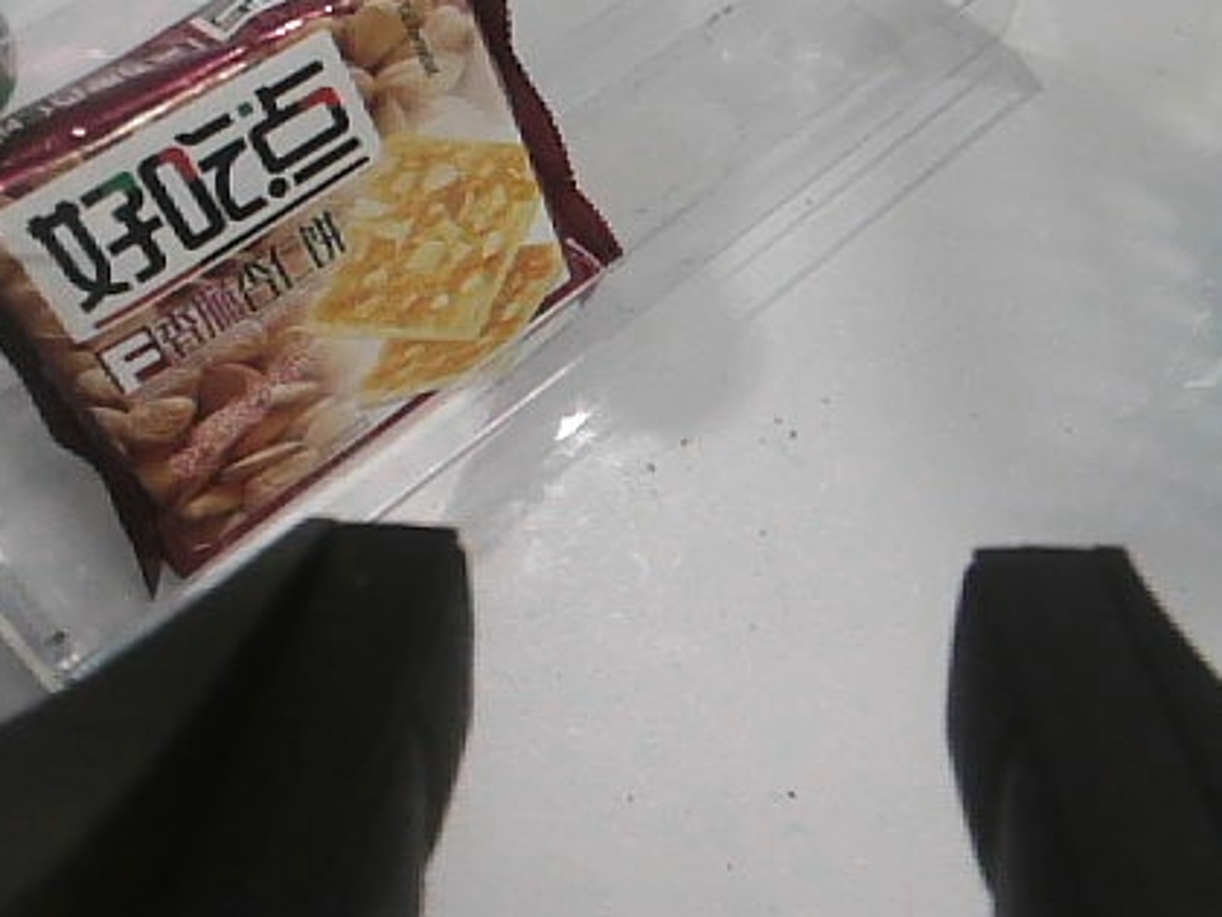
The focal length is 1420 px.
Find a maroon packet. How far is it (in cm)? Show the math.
Pixel: (298, 213)
Endpoints: (29, 388), (518, 62)
Apparent span = sqrt((518 - 29)^2 + (388 - 62)^2) = 588 px
True span ≈ 13.6 cm
Distance from the camera = focal length * true span / apparent span = 1420 * 13.6 / 588 = 32.8 cm
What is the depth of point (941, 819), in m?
0.341
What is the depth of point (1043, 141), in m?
0.463
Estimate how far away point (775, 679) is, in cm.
35.9
